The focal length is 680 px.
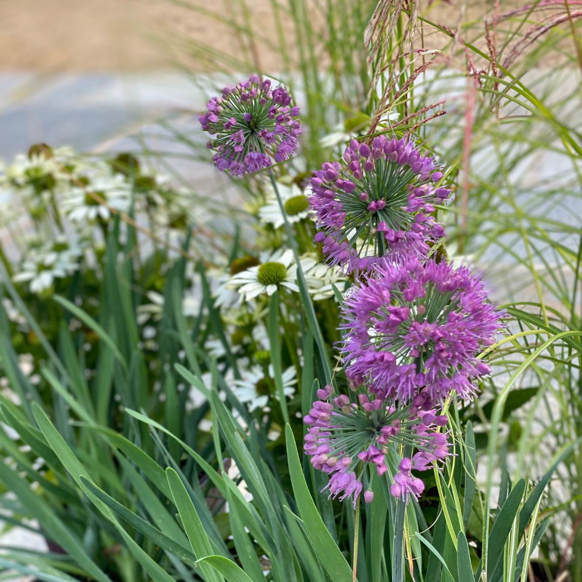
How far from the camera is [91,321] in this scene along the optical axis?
2.08 ft

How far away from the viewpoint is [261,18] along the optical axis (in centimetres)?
109

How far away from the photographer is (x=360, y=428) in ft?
0.96

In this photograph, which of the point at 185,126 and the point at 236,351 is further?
the point at 185,126

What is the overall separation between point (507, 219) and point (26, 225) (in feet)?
4.28

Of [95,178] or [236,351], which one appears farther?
[95,178]

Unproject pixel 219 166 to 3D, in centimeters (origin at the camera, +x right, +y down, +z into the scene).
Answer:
(-4, -6, 35)

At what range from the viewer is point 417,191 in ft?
0.97

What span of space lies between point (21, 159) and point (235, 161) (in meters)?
0.57

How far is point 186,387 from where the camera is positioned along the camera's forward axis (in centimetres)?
66

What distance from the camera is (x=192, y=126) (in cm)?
160

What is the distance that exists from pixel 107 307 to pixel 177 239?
0.95ft

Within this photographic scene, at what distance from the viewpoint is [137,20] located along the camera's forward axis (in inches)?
47.8

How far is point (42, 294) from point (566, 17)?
649 millimetres

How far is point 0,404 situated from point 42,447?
69 millimetres

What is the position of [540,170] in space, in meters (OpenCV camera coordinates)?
(0.39, -0.19, 1.06)

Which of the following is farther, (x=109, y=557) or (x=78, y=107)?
(x=78, y=107)

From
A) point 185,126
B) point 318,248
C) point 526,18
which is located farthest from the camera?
point 185,126

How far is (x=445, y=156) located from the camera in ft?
2.16

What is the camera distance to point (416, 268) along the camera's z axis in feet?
0.90

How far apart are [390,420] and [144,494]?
0.80 feet

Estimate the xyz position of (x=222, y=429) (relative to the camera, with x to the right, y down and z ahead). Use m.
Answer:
(-0.04, 0.08, 0.38)

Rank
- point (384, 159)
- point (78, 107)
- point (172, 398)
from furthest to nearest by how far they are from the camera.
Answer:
point (78, 107), point (172, 398), point (384, 159)
